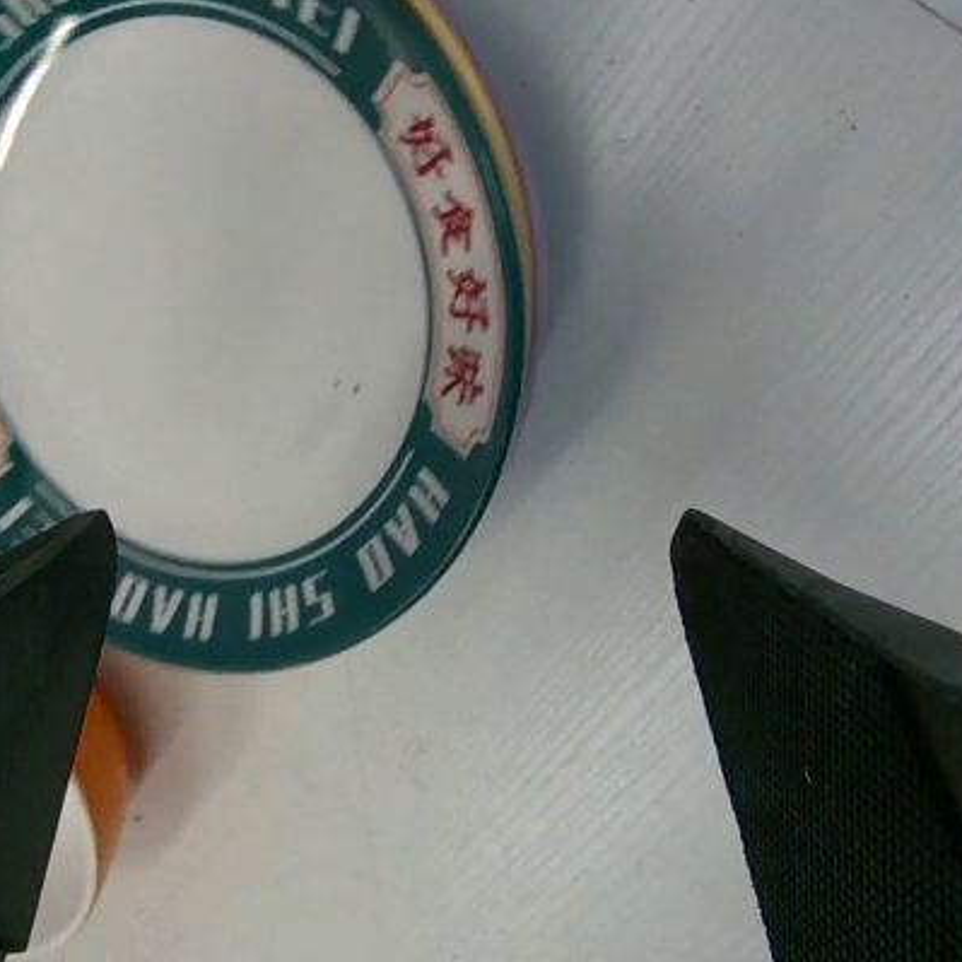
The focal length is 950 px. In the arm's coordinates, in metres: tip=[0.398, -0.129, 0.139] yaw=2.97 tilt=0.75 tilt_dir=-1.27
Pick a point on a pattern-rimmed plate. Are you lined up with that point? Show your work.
Pattern-rimmed plate: pixel (196, 276)
Spot straight below the gripper: (509, 416)
Gap right in the image: about -0.098 m
Gap up in the image: about 0.026 m
Image right, in the arm's axes = (cos(yaw), sin(yaw)) = (cos(2.97), sin(2.97)) = (-0.985, 0.171)
Image up, in the arm's axes = (-sin(yaw), cos(yaw)) = (-0.171, -0.985)
Move = gap right * image right + gap up * image up = -0.098 * (-0.985, 0.171) + 0.026 * (-0.171, -0.985) = (0.092, -0.042) m
Goal = tip + move = (0.398, -0.129) + (0.092, -0.042) = (0.490, -0.171) m
Distance to move = sqrt(0.092^2 + (-0.042)^2) = 0.101 m
Lined up (within 0.02 m)? 0.101 >= 0.02, so no
